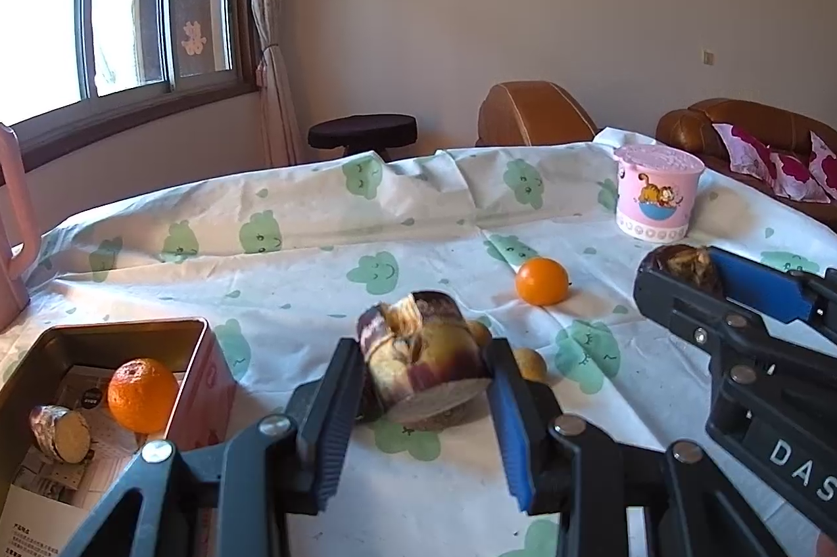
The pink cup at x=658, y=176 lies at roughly 33.5 cm from the camera.
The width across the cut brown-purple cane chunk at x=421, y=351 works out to 2.9 cm.
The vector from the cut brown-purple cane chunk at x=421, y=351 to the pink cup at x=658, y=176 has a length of 34.2 cm.
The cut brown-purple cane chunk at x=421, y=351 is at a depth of 9.9 cm.
